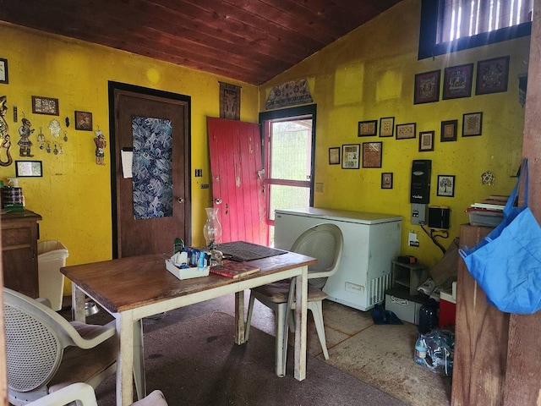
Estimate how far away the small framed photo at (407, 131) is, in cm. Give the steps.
Endpoints: (395, 131), (416, 131)
Physical size ≈ 20.0 cm
Apparent size = 416 - 395 = 21 px
Focal length ≈ 360 px
Distance = focal length × physical size / apparent size = 360 × 20.0 / 21 = 342.9 cm
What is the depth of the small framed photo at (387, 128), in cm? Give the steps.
Endpoints: (386, 117), (386, 137)
Physical size ≈ 20.1 cm
Apparent size = 137 - 117 = 20 px
Distance = focal length × physical size / apparent size = 360 × 20.1 / 20 = 361.8 cm
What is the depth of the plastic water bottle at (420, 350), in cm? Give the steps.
Endpoints: (422, 335), (418, 364)
Physical size ≈ 19.3 cm
Apparent size = √((422 - 418)² + (364 - 335)²) = 29 px
Distance = focal length × physical size / apparent size = 360 × 19.3 / 29 = 239.6 cm
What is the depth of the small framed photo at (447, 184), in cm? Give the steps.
Endpoints: (445, 174), (445, 197)
Physical size ≈ 20.0 cm
Apparent size = 197 - 174 = 23 px
Distance = focal length × physical size / apparent size = 360 × 20.0 / 23 = 313.0 cm
